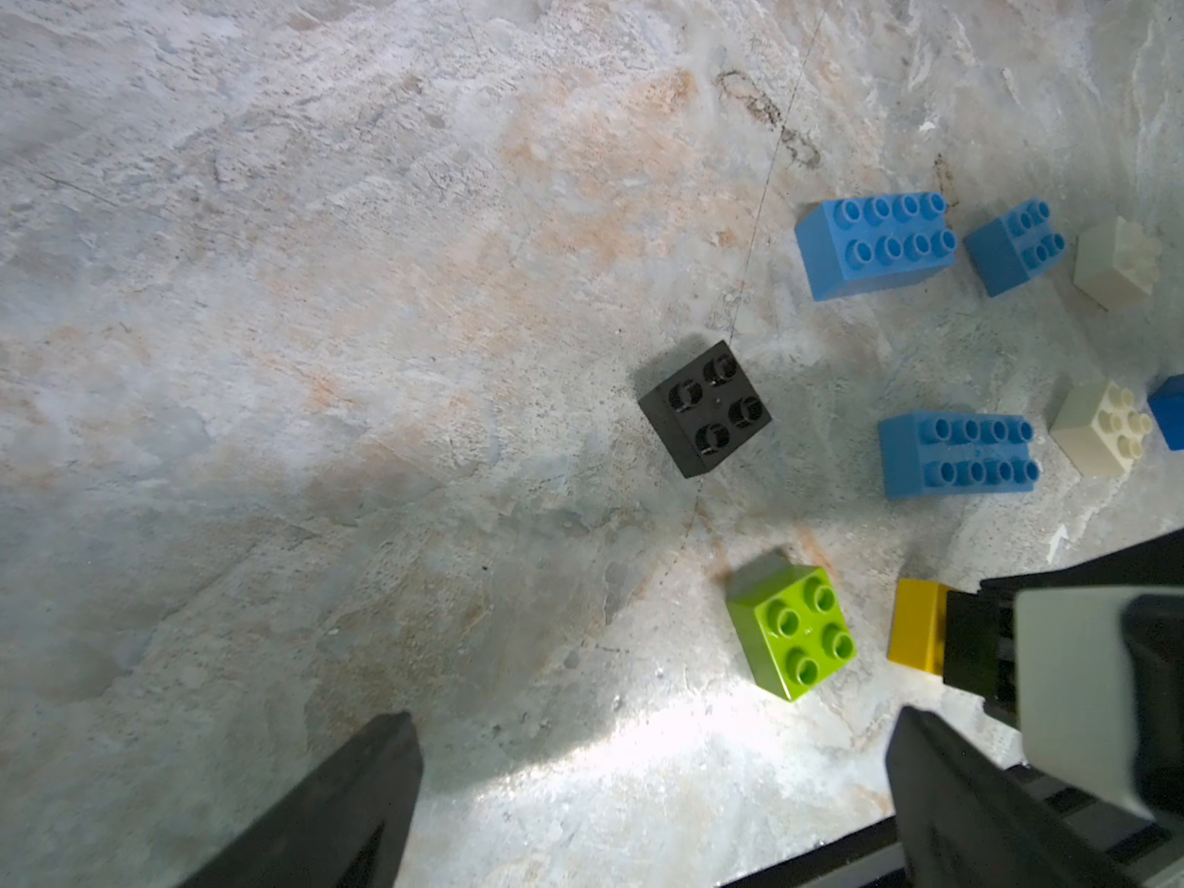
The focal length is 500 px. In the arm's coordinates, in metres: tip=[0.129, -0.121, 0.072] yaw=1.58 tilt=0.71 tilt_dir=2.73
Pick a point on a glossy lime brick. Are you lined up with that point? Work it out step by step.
Glossy lime brick: at (792, 631)
Spot straight below the gripper: (580, 656)
Offset right in the picture ≈ 0.065 m
Offset up in the picture ≈ 0.006 m
Picture right, in the arm's axes = (cos(yaw), sin(yaw)) = (cos(1.58), sin(1.58)) = (-0.009, 1.000)
Picture up, in the arm's axes = (-sin(yaw), cos(yaw)) = (-1.000, -0.009)
Move = offset right · picture right + offset up · picture up = 0.065 · (-0.009, 1.000) + 0.006 · (-1.000, -0.009) = (-0.007, 0.065) m
Target = tip + move = (0.129, -0.121) + (-0.007, 0.065) = (0.122, -0.056) m
Distance to move = √((-0.007)² + 0.065²) = 0.065 m
Lined up (within 0.02 m)? 0.065 ≥ 0.02, so no
